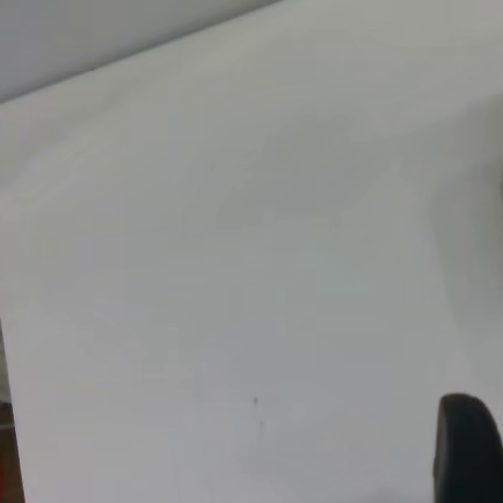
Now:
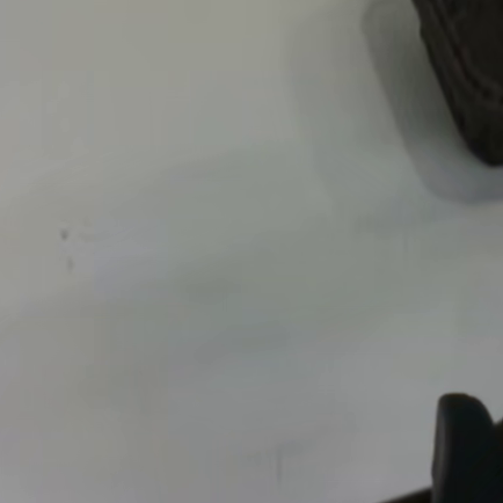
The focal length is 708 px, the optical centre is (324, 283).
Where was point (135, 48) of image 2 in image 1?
[301, 221]
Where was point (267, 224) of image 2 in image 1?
[416, 390]
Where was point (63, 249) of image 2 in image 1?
[254, 410]
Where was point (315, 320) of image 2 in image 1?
hidden
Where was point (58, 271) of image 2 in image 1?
[252, 429]
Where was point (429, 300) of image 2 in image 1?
out of view
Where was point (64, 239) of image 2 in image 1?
[254, 400]
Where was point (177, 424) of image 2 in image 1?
out of view
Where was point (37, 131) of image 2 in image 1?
[228, 302]
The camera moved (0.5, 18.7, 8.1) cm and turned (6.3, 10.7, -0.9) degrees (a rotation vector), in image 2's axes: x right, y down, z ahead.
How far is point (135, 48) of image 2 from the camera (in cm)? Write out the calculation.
Same point in image 1: (301, 221)
Lens distortion: small
Corrected for the turn = (301, 221) rotated by (-6.3, -10.7, 0.9) degrees = (167, 297)
Parallax in y = 297 - 48 = 249 px
Pixels from centre = 297 - 283 = 14 px
Depth = (focal length * move down - pixels from centre * move ahead) / parallax = (708 * 18.7 - 14 * 8.1) / 249 = (13239.6 - 113.4) / 249 = 13126.2 / 249 = 52.7 cm
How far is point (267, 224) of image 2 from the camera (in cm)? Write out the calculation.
Same point in image 1: (416, 390)
Lens distortion: small
Corrected for the turn = (416, 390) rotated by (-6.3, -10.7, 0.9) degrees = (281, 471)
Parallax in y = 471 - 224 = 247 px
Pixels from centre = 471 - 283 = 188 px
Depth = (focal length * move down - pixels from centre * move ahead) / parallax = (708 * 18.7 - 188 * 8.1) / 247 = (13239.6 - 1522.8) / 247 = 11716.8 / 247 = 47.4 cm
